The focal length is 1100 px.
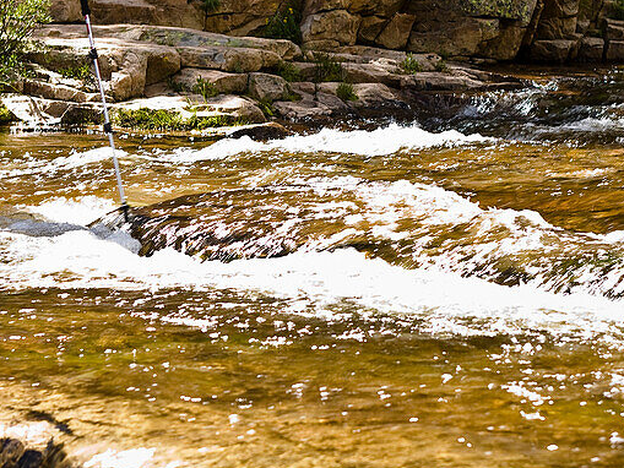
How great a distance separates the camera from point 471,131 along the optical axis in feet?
42.3

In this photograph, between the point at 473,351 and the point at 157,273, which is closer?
the point at 473,351

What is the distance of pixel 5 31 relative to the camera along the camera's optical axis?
45.7 feet

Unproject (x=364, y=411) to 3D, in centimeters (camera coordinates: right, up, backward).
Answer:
(18, -61, -383)

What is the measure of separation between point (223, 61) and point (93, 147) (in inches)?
165

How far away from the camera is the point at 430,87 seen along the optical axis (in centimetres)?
1583

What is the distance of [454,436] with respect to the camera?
11.6 ft

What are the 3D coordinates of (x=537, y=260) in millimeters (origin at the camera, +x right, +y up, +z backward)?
(1245, -144, -6045)

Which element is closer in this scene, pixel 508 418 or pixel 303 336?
pixel 508 418

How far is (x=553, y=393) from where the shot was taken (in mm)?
4028

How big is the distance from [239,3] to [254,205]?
38.3 ft

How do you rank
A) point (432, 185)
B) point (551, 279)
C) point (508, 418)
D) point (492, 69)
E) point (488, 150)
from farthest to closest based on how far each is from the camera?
1. point (492, 69)
2. point (488, 150)
3. point (432, 185)
4. point (551, 279)
5. point (508, 418)

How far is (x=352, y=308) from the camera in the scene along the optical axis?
546cm

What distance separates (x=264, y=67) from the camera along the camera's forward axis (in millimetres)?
15588

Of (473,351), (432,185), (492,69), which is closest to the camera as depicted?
(473,351)

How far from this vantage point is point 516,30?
19136mm

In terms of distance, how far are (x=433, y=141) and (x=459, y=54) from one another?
806cm

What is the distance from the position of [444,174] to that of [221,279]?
123 inches

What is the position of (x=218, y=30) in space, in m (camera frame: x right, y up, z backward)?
(-1.59, 3.49, -18.64)

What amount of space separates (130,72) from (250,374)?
34.3 ft

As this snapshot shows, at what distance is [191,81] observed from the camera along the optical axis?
14607 millimetres

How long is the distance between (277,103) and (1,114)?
3.59 meters

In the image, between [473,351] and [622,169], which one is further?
[622,169]
